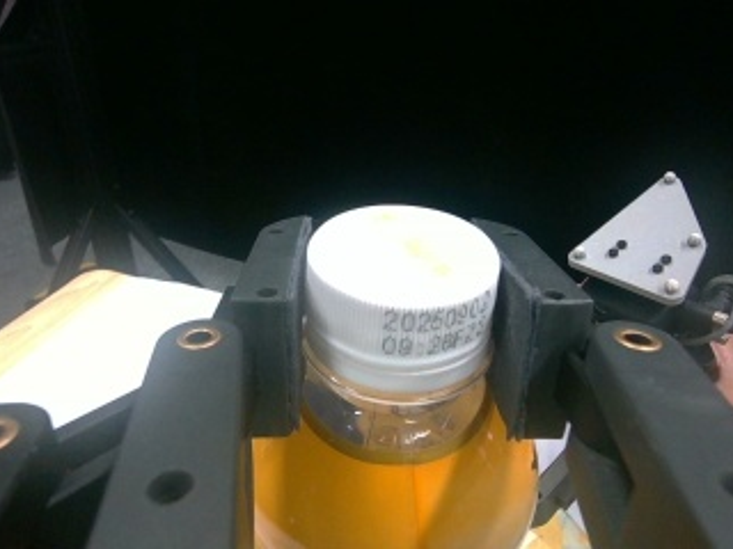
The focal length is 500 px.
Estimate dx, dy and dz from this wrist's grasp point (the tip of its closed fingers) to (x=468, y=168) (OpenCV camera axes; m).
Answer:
(0.199, -0.207, 0.885)

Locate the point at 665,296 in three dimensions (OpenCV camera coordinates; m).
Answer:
(0.140, 0.010, 0.234)

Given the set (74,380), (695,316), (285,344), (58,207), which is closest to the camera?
(285,344)

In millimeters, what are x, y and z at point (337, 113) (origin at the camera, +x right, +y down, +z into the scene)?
(-64, -357, 1098)

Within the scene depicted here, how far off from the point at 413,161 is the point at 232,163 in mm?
494

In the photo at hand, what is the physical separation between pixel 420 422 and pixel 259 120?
1199 mm

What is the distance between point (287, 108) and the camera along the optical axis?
114.7 centimetres

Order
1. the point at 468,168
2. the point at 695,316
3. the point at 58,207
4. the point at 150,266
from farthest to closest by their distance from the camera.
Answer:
the point at 150,266, the point at 58,207, the point at 468,168, the point at 695,316

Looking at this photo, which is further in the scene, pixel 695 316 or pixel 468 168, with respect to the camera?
pixel 468 168

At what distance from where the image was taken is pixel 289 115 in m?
1.152

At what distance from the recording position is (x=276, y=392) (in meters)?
0.083

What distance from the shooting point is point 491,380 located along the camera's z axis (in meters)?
0.094

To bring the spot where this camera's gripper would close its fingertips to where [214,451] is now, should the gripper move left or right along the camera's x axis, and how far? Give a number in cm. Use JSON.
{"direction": "left", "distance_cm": 1.9}

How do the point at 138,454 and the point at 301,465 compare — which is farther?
the point at 301,465

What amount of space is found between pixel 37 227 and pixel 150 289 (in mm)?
1080

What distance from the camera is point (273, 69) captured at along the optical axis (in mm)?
1123

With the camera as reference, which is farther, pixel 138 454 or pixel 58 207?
pixel 58 207

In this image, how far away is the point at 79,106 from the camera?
121.1cm

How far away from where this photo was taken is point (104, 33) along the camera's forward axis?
48.43 inches

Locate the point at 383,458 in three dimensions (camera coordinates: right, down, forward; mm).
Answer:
(3, 33, 89)

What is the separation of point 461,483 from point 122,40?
144.0 cm

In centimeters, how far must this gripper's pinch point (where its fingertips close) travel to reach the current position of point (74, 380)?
38.0

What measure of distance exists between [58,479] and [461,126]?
985mm

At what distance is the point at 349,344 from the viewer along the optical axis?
0.277ft

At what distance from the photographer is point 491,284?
86mm

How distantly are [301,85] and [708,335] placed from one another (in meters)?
1.028

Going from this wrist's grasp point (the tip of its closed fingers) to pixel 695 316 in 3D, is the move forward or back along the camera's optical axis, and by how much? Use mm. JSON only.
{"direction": "forward", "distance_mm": 135}
